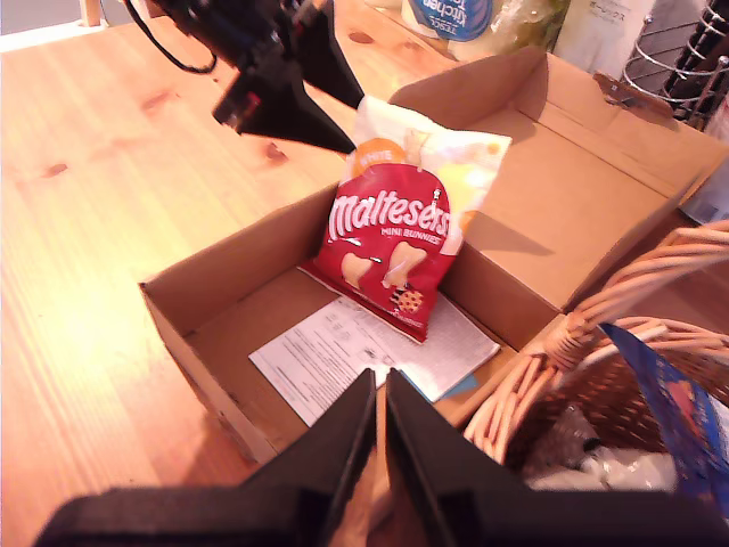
farther from camera (point (193, 251) vs point (345, 374)) = Point (193, 251)
the printed paper sheet at (365, 348) z distance from camera = 39 cm
point (18, 449) depth estimate = 32 cm
line length point (369, 308) to the printed paper sheet at (365, 348) = 4 cm
point (147, 113) to point (369, 308) depth separation = 15 cm
range to point (393, 325) = 40 cm
